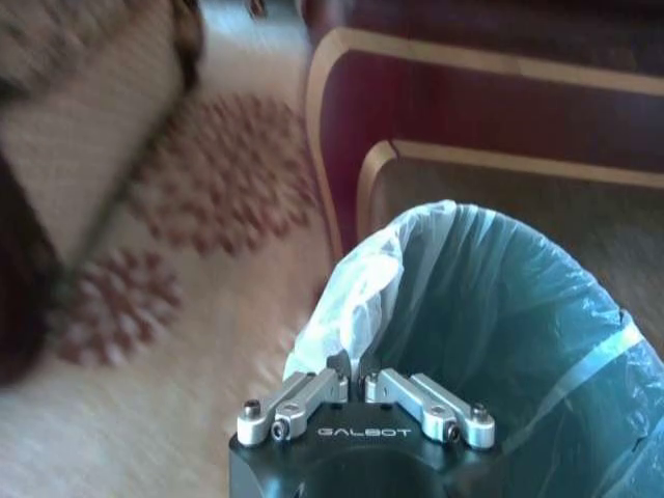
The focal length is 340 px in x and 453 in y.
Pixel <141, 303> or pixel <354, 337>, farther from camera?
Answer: Pixel <141, 303>.
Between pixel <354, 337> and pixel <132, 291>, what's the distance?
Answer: 25.8 in.
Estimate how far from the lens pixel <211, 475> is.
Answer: 20.5 in.
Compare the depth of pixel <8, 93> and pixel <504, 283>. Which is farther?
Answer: Pixel <8, 93>.
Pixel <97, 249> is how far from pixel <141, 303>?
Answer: 6.5 in.
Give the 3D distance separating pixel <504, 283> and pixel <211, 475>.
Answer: 18.9 in.
